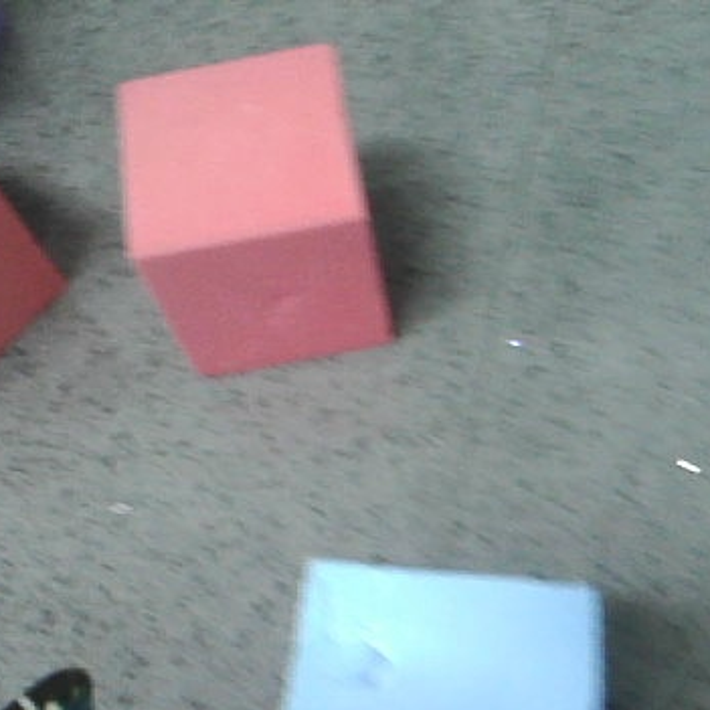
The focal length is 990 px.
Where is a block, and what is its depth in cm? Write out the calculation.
Location: (247, 217)
Edges: (215, 66), (274, 363)
Span in pixels = √((274 - 215)² + (363 - 66)²) = 303 px
Real span ≈ 8.4 cm
Depth = focal length · real span / span in pixels = 990 · 8.4 / 303 = 27.4 cm
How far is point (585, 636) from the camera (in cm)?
20.3
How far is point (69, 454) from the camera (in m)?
0.298
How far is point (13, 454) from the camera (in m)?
0.299
